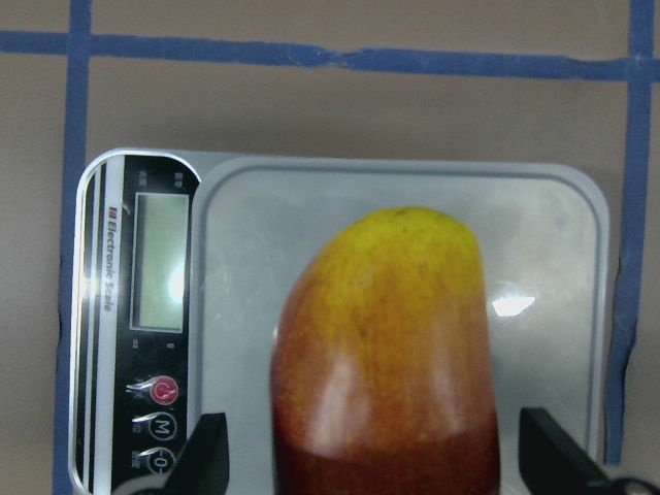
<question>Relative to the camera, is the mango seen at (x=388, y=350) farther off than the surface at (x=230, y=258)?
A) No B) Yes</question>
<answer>A</answer>
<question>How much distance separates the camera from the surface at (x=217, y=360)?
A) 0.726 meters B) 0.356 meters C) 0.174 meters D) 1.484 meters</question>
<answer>C</answer>
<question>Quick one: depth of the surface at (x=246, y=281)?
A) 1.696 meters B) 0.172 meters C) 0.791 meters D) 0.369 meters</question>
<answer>B</answer>
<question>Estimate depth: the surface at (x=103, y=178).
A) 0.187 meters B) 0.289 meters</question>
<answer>A</answer>
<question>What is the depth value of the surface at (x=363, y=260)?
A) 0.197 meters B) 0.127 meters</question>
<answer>B</answer>
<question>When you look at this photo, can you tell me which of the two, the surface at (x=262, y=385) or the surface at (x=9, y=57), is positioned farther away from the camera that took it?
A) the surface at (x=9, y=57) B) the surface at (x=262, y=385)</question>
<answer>A</answer>
